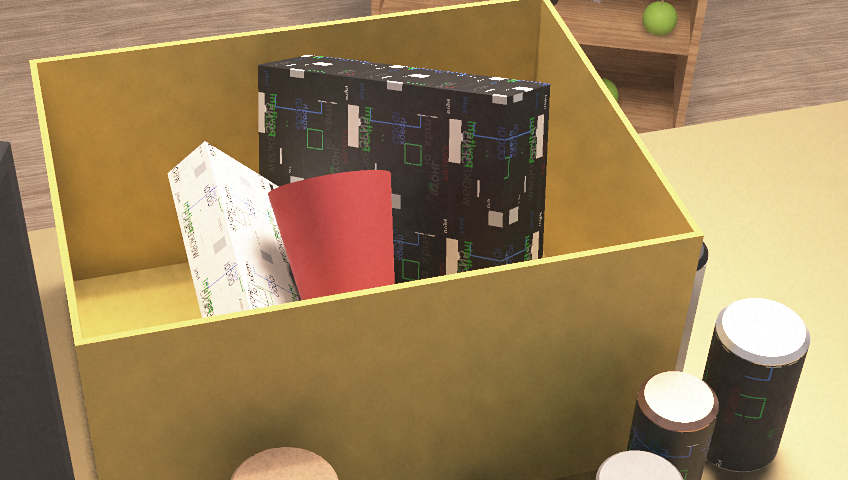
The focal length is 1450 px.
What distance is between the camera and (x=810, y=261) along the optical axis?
1254mm

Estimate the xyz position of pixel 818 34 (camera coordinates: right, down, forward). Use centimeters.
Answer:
(83.7, -43.6, 308.1)

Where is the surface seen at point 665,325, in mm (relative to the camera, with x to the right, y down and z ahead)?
(164, 58, 985)

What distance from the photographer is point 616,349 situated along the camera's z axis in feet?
3.238

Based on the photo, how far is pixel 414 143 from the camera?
99.9 centimetres

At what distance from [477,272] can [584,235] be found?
0.841 ft

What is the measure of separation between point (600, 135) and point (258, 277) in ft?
0.949

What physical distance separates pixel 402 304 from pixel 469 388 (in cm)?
10.2

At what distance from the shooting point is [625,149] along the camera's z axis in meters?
1.030

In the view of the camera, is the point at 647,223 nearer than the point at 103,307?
Yes

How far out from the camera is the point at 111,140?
1.118m

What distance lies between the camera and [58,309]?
3.862 feet

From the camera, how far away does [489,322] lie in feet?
3.059

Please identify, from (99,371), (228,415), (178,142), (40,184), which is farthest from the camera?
(40,184)

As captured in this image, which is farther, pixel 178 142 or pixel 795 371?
pixel 178 142

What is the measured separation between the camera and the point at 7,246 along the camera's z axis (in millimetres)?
653

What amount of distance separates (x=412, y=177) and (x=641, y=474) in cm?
25.6
